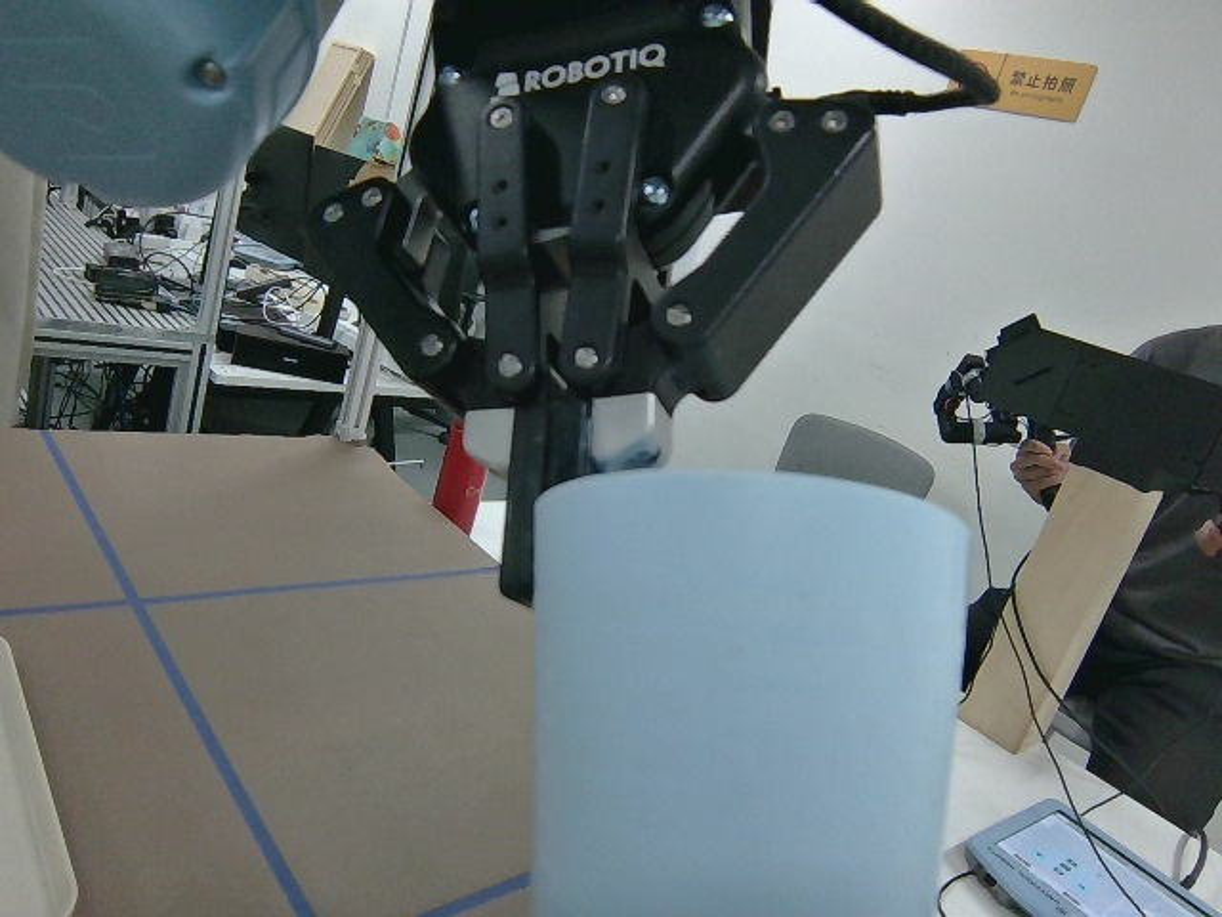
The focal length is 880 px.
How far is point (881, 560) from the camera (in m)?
0.127
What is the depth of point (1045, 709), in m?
1.204
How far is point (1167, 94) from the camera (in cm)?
223.7
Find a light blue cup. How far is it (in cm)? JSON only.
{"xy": [749, 644], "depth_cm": 12.0}
